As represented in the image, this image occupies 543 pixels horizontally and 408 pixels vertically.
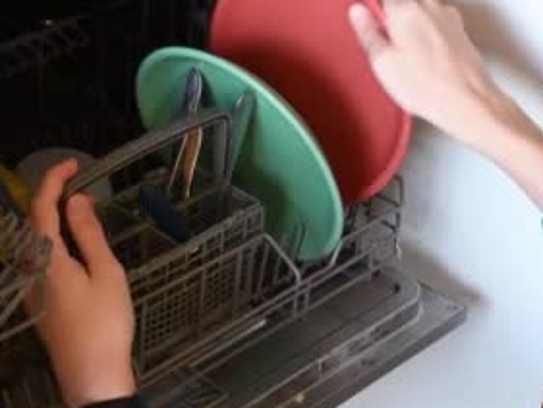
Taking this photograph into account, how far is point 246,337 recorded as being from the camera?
118 cm

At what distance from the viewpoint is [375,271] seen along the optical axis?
1.29 meters

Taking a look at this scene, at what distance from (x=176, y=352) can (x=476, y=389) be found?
1.14 ft

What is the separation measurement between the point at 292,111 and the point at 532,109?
19 centimetres

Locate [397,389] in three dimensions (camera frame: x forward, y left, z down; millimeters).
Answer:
(1426, -123, 182)

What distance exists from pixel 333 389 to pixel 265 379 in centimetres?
6

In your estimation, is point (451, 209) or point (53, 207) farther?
point (451, 209)

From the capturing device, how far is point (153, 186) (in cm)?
115

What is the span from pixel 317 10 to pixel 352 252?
22 centimetres

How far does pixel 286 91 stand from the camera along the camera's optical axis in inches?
49.3

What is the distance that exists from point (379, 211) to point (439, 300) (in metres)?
0.10

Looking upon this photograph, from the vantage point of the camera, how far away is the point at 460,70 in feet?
3.67

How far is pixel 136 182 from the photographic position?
1.27 metres

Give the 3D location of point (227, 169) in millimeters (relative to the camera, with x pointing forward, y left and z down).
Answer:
(1172, 36, -28)

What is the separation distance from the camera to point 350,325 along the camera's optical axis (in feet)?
3.97

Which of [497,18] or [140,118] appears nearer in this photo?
[497,18]

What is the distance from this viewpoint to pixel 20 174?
1.25m

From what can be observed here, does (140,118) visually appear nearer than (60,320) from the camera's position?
No

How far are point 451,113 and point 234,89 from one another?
18 centimetres

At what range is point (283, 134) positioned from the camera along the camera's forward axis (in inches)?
46.1

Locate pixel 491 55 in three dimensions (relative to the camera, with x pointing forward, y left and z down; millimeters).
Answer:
(1157, -175, -118)
